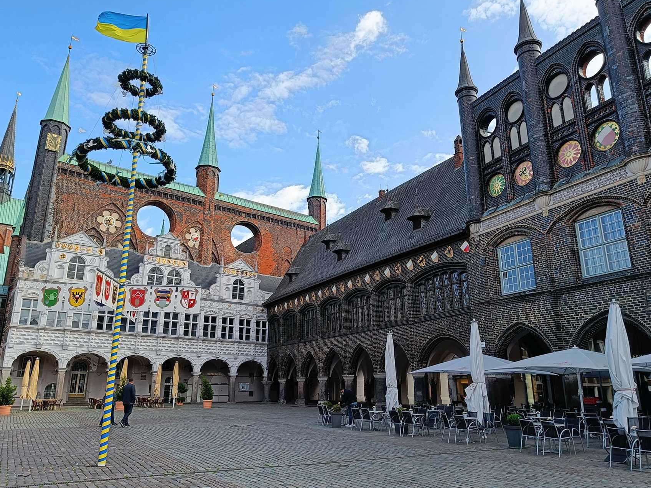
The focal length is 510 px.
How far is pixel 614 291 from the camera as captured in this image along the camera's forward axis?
1547cm

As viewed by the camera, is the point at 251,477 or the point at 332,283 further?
the point at 332,283

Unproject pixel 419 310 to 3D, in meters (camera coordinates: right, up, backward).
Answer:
(4.48, -3.15, -24.29)

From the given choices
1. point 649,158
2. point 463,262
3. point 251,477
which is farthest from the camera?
point 463,262

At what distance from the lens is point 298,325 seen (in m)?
35.8

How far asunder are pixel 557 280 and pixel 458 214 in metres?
6.67

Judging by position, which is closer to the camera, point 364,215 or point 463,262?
point 463,262

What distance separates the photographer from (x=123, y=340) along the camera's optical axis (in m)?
33.7

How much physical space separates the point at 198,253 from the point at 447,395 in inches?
1012

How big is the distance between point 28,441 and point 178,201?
33284mm

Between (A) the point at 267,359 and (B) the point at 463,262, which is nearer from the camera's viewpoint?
(B) the point at 463,262

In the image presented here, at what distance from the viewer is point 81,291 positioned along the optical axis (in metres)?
15.2

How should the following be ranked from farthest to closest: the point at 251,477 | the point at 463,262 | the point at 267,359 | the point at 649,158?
the point at 267,359, the point at 463,262, the point at 649,158, the point at 251,477

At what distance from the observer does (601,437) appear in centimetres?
1410

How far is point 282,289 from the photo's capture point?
40.2 m

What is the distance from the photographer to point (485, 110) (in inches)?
859

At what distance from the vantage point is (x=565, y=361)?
12917mm

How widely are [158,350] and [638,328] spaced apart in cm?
2913

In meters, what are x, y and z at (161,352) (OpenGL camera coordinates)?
(-11.41, -7.56, -35.07)

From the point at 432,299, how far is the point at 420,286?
3.75 ft

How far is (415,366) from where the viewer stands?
77.9 feet

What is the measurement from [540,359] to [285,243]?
37893mm

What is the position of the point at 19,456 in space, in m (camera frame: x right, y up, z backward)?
(-6.33, -4.40, -10.42)
